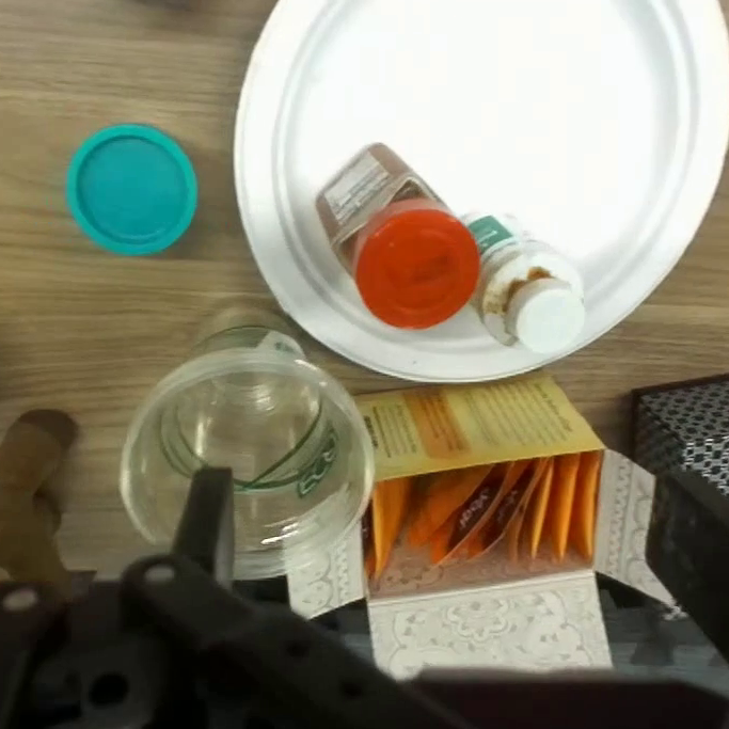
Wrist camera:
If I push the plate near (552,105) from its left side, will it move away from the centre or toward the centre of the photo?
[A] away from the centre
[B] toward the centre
A
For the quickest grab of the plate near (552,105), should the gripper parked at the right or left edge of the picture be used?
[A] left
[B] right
B
